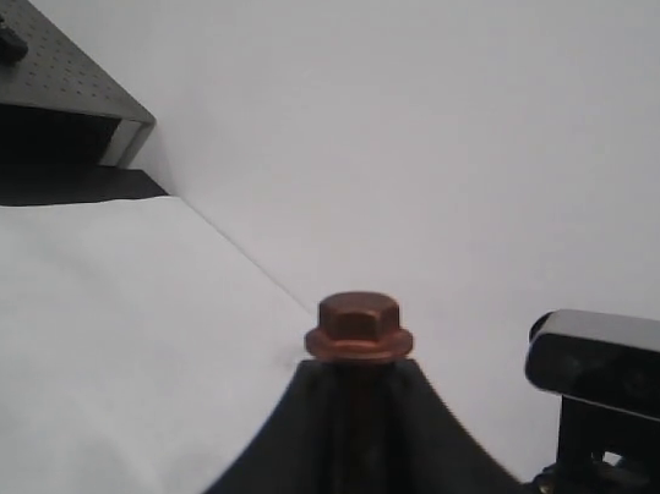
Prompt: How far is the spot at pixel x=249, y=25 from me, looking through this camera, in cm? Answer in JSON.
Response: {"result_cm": 70.4}

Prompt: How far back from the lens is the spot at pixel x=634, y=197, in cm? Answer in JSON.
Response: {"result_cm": 57.8}

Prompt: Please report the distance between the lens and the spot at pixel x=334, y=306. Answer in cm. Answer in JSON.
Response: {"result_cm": 11.1}

